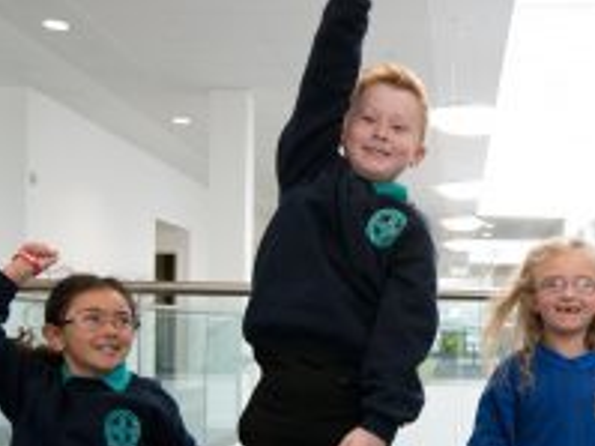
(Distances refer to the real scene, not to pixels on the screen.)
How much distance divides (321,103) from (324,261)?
31cm

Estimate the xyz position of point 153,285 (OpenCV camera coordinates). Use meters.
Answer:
(-0.45, 0.22, 3.06)

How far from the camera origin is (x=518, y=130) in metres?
14.5

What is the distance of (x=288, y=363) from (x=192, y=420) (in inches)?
124

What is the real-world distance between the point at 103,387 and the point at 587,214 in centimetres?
1715

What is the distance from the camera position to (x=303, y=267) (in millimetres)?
1661

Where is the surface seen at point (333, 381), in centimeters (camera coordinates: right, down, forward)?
(7, 29, 158)

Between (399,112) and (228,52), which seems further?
(228,52)

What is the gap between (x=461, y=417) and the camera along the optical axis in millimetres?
4420

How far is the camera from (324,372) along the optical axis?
1.59 m

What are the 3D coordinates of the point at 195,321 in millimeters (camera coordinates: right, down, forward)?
(-484, 505, 4559)

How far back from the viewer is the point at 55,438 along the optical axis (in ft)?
6.12

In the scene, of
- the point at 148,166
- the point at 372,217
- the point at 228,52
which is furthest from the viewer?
the point at 148,166

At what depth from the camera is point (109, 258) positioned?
12715 millimetres

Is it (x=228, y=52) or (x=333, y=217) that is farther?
(x=228, y=52)

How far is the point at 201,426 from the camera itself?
4734mm

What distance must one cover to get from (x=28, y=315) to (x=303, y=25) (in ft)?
14.7

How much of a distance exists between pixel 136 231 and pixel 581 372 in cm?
1224

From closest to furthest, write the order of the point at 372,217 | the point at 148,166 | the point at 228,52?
the point at 372,217 → the point at 228,52 → the point at 148,166

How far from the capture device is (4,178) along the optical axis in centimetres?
1032

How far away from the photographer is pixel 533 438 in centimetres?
185

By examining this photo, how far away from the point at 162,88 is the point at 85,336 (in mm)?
8480

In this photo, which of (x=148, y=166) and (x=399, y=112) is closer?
(x=399, y=112)
